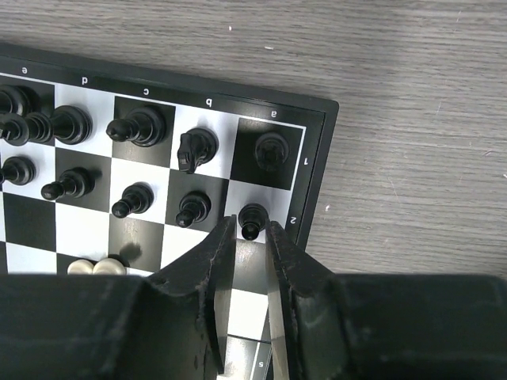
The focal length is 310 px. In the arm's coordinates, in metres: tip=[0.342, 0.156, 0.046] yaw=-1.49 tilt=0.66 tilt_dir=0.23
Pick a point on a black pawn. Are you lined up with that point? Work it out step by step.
Black pawn: at (252, 214)
Going straight down, the gripper lands at: (248, 226)
Gap right in the picture ≈ 0.001 m
Gap up in the picture ≈ 0.004 m
Picture right, in the arm's axes = (cos(yaw), sin(yaw)) = (cos(-1.49), sin(-1.49)) = (0.081, -0.997)
Picture up, in the arm's axes = (-sin(yaw), cos(yaw)) = (0.997, 0.081)
Move = gap right × picture right + gap up × picture up = 0.001 × (0.081, -0.997) + 0.004 × (0.997, 0.081) = (0.004, -0.001) m
Target = tip + move = (0.342, 0.156) + (0.004, -0.001) = (0.346, 0.155) m
Length of the move = √(0.004² + (-0.001)²) = 0.004 m
Lined up (within 0.02 m)? 0.004 < 0.02, so yes
